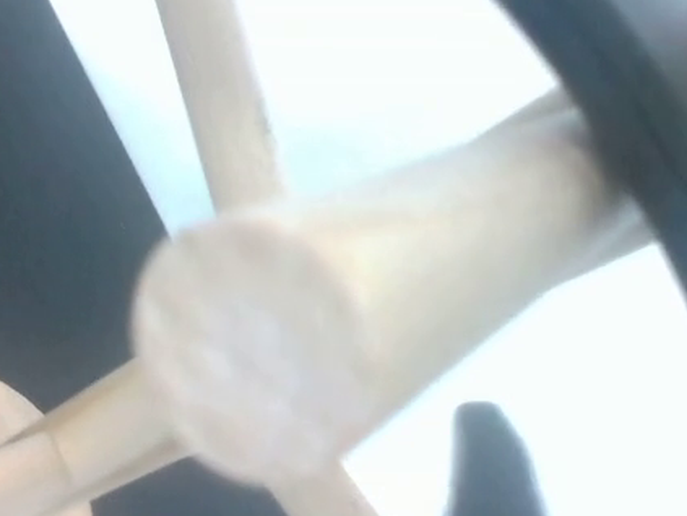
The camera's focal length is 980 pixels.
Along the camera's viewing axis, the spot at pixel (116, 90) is 45.4 cm out.
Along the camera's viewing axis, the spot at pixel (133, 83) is 45.3 cm out.
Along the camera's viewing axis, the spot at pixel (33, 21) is 44.1 cm out.
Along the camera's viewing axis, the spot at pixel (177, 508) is 37.5 cm out.
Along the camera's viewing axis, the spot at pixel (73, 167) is 42.4 cm out.
